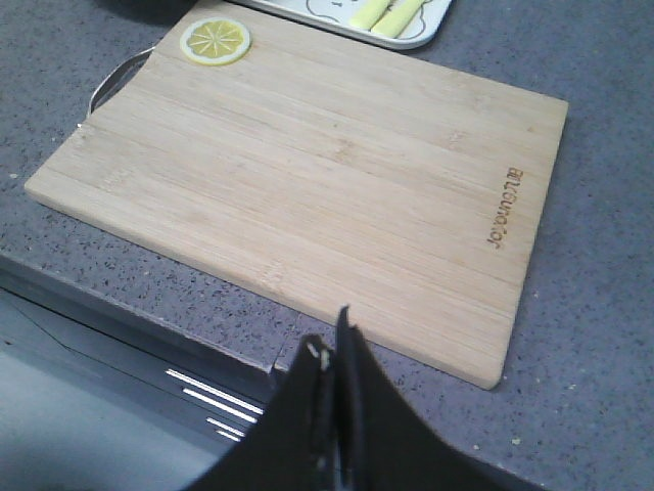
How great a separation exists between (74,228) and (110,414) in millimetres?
934

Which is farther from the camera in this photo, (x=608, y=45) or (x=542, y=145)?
(x=608, y=45)

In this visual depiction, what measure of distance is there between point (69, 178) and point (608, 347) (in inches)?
14.42

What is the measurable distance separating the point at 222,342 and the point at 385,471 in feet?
0.835

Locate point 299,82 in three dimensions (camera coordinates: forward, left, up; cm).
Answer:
(40.4, 1.9, 12.1)

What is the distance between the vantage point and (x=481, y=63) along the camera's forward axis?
1.462 ft

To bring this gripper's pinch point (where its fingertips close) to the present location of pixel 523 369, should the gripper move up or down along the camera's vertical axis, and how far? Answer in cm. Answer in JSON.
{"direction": "down", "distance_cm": 4.9}

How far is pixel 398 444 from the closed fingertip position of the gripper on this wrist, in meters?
0.047

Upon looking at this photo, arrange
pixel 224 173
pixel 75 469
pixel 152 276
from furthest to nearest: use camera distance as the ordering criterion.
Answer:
1. pixel 75 469
2. pixel 224 173
3. pixel 152 276

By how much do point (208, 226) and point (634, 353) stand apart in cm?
27.6

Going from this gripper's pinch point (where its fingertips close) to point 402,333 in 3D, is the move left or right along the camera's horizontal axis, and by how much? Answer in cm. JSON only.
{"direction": "right", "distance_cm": 4.3}

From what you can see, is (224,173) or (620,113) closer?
(224,173)

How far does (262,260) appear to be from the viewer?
12.53 inches

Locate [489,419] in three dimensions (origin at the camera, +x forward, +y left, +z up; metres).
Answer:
(0.285, -0.094, -0.105)

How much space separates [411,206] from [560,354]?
0.129 m

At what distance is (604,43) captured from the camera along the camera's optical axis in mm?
465

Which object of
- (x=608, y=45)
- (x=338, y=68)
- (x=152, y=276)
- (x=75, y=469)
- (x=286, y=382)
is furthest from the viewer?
(x=75, y=469)

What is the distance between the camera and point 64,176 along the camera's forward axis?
0.350 metres

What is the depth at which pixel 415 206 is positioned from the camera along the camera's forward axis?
1.119 ft

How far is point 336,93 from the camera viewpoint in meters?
0.398

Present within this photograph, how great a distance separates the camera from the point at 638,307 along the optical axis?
324 mm

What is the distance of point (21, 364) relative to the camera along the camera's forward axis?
1188 mm

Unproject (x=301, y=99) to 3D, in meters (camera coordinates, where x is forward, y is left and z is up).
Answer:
(0.394, 0.017, 0.105)

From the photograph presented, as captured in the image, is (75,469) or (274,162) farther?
(75,469)

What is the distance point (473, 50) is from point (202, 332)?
340 mm

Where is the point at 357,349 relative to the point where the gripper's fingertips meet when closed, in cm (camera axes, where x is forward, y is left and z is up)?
(-1.4, -0.4, 0.8)

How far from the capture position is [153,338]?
368 mm
